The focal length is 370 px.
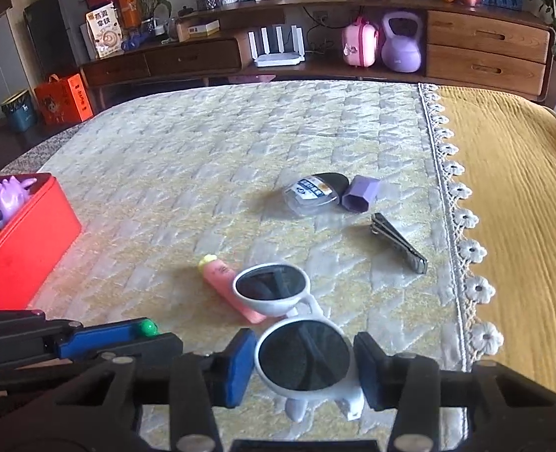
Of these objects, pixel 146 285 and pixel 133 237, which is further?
pixel 133 237

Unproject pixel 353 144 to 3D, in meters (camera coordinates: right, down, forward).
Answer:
(0.074, -0.081, 0.355)

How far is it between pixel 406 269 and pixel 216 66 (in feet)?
5.654

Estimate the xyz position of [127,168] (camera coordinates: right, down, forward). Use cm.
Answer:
(-17.1, -6.6, 39.4)

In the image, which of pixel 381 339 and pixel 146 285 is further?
pixel 146 285

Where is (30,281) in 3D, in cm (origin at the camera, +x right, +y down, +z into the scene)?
(-21.1, 4.2, 26.0)

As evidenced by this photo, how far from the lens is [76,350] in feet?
0.516

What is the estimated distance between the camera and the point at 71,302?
9.88 inches

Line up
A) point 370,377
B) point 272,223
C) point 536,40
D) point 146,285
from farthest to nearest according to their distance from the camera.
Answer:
point 536,40 → point 272,223 → point 146,285 → point 370,377

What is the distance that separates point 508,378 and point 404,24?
158.5 cm

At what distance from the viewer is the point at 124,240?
0.972 ft

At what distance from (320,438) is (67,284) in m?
0.230

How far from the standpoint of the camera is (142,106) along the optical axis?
509mm

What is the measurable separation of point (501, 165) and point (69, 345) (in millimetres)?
367

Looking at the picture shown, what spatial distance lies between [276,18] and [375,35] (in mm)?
502

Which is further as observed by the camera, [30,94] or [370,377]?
[30,94]

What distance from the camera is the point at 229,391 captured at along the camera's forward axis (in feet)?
0.304

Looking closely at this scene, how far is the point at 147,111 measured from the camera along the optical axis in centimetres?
49.7

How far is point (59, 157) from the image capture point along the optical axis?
46.4 cm

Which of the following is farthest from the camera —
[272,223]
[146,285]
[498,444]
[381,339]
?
[272,223]

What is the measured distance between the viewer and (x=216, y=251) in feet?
0.879

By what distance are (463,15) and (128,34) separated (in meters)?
1.870

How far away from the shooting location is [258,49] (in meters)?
1.686
